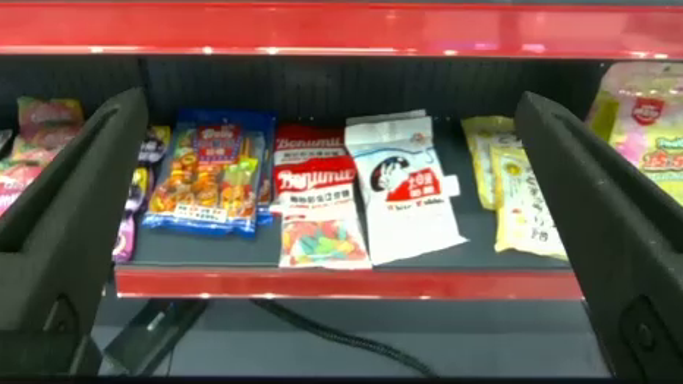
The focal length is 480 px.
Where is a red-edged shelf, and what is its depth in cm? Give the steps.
Pixel: (268, 24)
Edge pixels: (370, 55), (371, 4)
Apparent size = √((371 − 370)² + (55 − 4)²) = 51 px
Real size ≈ 3.8 cm
Distance from the camera = focal length × real size / apparent size = 480 × 3.8 / 51 = 35.8 cm
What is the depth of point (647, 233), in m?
0.081
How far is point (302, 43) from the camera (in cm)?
37.1
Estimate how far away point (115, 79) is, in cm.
81.9
